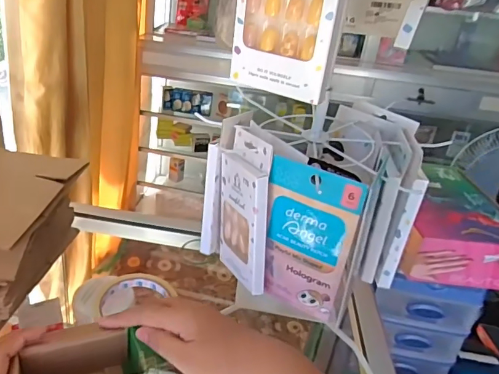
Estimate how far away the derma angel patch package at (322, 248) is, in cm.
38.4
